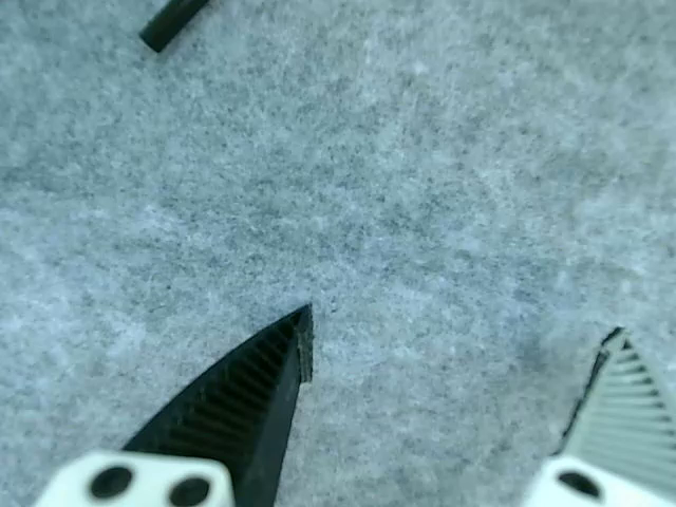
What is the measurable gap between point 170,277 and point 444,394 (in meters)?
0.075

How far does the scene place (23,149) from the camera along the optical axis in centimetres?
10.8

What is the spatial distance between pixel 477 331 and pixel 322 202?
5.0cm

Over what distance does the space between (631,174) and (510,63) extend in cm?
3.8

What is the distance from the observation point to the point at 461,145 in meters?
0.107

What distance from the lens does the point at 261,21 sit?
3.97 inches

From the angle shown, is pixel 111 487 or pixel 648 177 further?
pixel 648 177

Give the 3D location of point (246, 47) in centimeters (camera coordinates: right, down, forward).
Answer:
(-1.9, -4.4, 10.2)

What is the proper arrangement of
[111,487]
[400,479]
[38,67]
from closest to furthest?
[111,487] < [38,67] < [400,479]

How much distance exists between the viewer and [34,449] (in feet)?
0.428

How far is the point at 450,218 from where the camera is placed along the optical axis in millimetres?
112

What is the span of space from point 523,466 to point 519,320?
0.043m

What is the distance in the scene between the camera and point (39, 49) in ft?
0.336

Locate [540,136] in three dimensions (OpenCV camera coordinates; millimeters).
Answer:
(45, -26, 106)

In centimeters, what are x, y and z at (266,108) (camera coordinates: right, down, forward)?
(-1.6, -3.2, 10.6)

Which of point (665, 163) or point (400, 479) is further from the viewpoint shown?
point (400, 479)

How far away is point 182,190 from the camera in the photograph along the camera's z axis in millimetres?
111

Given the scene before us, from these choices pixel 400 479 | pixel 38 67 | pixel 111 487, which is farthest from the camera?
pixel 400 479

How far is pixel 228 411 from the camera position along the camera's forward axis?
0.286 feet

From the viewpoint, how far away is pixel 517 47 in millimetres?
101

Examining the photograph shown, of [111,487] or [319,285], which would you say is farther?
[319,285]

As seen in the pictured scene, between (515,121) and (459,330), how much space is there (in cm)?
5.1

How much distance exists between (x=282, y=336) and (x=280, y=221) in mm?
27
